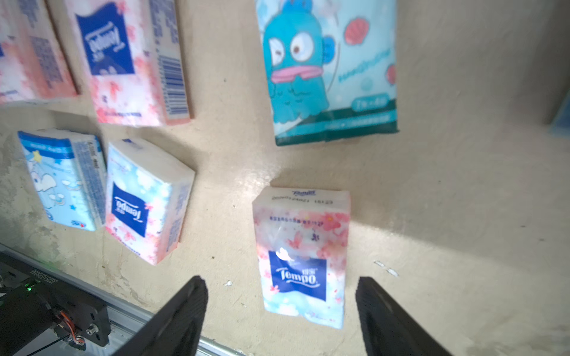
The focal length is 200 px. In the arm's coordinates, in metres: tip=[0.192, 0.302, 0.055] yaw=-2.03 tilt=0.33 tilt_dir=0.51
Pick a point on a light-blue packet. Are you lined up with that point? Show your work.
Light-blue packet: pixel (329, 53)
Spot straight below the gripper: (292, 261)
Offset right in the picture ~ 0.014 m
Offset up in the picture ~ 0.096 m
Picture right, in the arm's axes = (cos(yaw), sin(yaw)) = (cos(-2.03), sin(-2.03)) = (-0.443, -0.896)
Picture up, in the arm's axes = (-sin(yaw), cos(yaw)) = (0.896, -0.443)
Move = offset right * picture right + offset up * picture up = 0.014 * (-0.443, -0.896) + 0.096 * (0.896, -0.443) = (0.080, -0.055) m
New position = tip + move = (0.192, 0.302) + (0.080, -0.055) = (0.272, 0.247) m
Distance to move = sqrt(0.080**2 + (-0.055)**2) = 0.097 m
Lined up (within 0.02 m)? 0.097 >= 0.02, so no
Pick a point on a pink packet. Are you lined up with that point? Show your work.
Pink packet: pixel (125, 31)
Spot straight below the gripper: (292, 261)
Offset right in the picture ~ -0.085 m
Offset up in the picture ~ 0.111 m
Picture right, in the arm's axes = (cos(yaw), sin(yaw)) = (cos(-2.03), sin(-2.03)) = (-0.443, -0.896)
Picture up, in the arm's axes = (-sin(yaw), cos(yaw)) = (0.896, -0.443)
Move = offset right * picture right + offset up * picture up = -0.085 * (-0.443, -0.896) + 0.111 * (0.896, -0.443) = (0.137, 0.027) m
New position = tip + move = (0.192, 0.302) + (0.137, 0.027) = (0.329, 0.329) m
Distance to move = sqrt(0.137**2 + 0.027**2) = 0.140 m
Lined up (within 0.02 m)? 0.140 >= 0.02, so no
